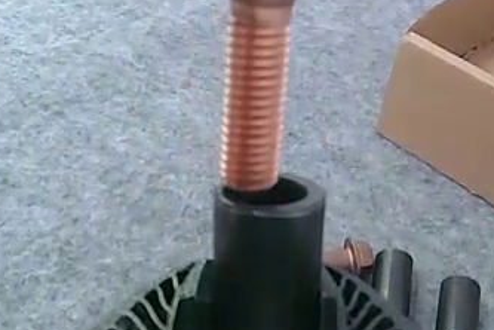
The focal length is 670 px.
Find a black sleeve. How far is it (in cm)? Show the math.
Position in the image: (267, 295)
Edge pixels: (210, 283), (320, 291)
Size in pixels = sqrt((320 - 210)**2 + (291 - 283)**2) = 110 px
True size ~ 2.0 cm
Depth = focal length * true size / size in pixels = 670 * 2.0 / 110 = 12.2 cm
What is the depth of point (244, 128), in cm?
11.5
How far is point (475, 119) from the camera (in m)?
0.340
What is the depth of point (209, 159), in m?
0.355
